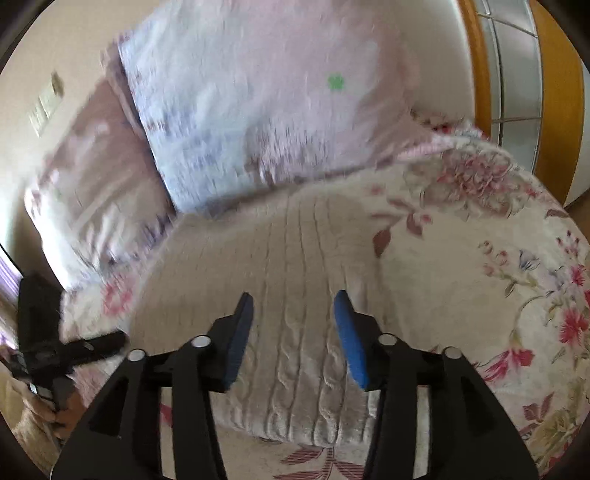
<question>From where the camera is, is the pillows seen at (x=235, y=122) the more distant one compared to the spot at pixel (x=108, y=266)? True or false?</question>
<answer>False.</answer>
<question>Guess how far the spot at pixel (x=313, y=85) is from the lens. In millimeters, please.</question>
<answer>~223 millimeters.</answer>
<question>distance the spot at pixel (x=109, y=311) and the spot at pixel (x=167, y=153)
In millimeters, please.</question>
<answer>~276 millimeters.</answer>
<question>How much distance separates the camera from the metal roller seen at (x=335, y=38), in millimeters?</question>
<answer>This image doesn't seem to have a metal roller in it.</answer>
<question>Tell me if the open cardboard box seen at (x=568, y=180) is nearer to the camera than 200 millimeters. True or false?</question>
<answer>I can't tell, because I don't see any open cardboard box.</answer>
